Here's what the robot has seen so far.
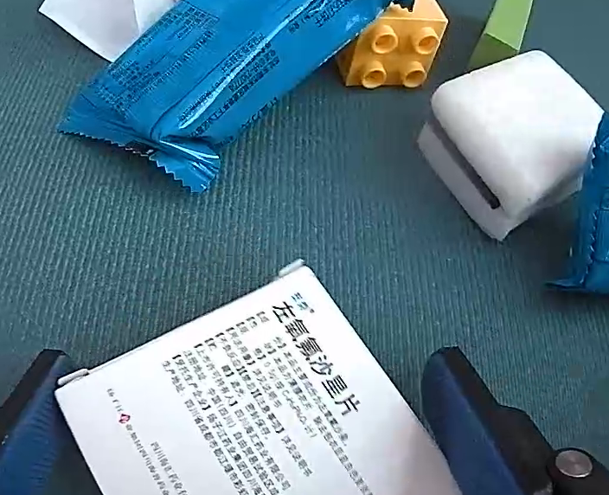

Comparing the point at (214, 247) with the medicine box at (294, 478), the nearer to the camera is the medicine box at (294, 478).
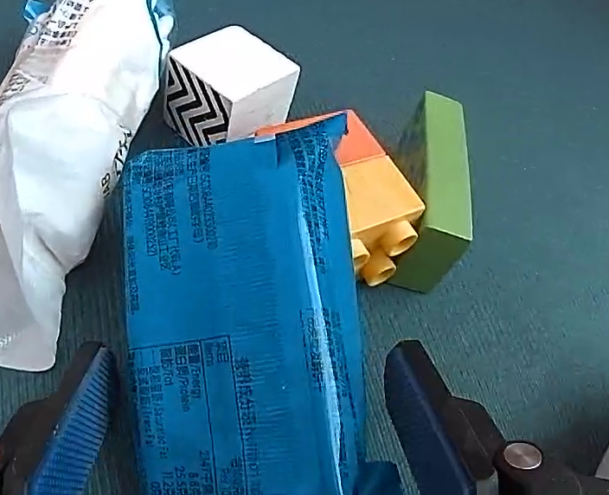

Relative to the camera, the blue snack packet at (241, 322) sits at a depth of 10cm.
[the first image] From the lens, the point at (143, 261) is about 14cm away.
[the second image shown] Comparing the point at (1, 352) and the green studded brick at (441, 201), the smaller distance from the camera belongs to the point at (1, 352).
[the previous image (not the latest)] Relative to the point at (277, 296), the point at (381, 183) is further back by 5cm.
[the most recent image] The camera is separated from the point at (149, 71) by 14cm.
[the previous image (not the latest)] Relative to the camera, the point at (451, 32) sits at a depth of 21cm.
